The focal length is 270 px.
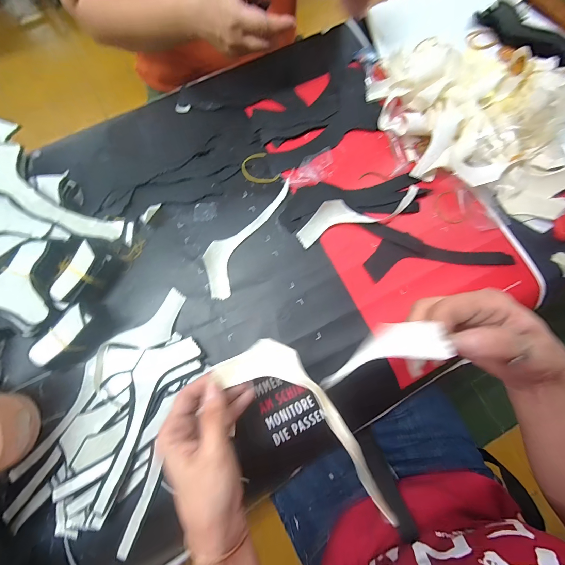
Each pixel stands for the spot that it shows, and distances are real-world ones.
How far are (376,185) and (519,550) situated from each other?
381mm

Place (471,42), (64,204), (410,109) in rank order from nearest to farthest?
(64,204)
(410,109)
(471,42)

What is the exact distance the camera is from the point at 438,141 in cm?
35.5

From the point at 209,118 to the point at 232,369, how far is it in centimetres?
35.7

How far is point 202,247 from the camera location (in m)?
0.36

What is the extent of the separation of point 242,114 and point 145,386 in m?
0.39

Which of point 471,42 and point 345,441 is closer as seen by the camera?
point 345,441

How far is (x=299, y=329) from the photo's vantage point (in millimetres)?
333

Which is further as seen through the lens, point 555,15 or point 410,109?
point 555,15

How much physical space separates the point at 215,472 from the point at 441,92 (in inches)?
20.06

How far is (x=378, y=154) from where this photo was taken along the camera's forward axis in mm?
388

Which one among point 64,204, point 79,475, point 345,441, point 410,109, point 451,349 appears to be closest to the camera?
point 451,349

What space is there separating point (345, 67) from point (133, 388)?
53.1 centimetres

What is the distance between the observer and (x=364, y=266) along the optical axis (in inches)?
13.80

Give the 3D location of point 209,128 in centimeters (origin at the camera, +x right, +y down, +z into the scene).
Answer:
(-10.6, -22.3, 39.1)

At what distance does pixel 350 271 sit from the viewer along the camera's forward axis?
349mm

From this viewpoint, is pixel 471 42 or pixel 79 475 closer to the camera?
pixel 79 475

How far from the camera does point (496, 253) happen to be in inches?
13.82

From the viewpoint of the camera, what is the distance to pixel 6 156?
32.0 centimetres

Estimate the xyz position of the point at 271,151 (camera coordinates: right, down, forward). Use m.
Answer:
(-0.016, -0.188, 0.388)

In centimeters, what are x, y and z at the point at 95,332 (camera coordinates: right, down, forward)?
(-22.7, 6.1, 32.8)

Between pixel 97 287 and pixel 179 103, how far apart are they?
289 millimetres

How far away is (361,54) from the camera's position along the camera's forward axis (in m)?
0.41
